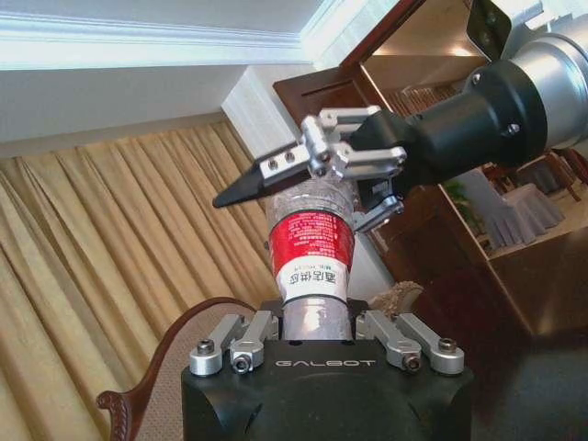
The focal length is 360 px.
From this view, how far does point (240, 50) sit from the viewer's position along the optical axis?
2388 millimetres

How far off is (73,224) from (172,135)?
3.481ft

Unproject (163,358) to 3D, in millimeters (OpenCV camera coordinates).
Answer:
(-586, 593, 1599)

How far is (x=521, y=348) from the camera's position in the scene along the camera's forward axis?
44.7 cm

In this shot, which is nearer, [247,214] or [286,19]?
[286,19]

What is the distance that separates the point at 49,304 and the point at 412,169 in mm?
2154

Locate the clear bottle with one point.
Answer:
[312,248]

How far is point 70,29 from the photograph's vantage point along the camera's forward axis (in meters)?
1.66

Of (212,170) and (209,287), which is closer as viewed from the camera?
(209,287)

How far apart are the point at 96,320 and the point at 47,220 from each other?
2.088 feet

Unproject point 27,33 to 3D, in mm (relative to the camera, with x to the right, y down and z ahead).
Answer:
(-1143, -818, 1536)

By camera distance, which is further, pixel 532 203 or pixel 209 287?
pixel 532 203

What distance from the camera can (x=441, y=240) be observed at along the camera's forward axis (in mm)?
2444

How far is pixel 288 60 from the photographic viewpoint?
2694 mm

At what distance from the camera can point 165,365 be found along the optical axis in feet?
5.18

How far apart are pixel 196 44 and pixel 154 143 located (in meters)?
0.85

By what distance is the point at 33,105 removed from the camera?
5.557ft

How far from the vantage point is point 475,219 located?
3.56 m
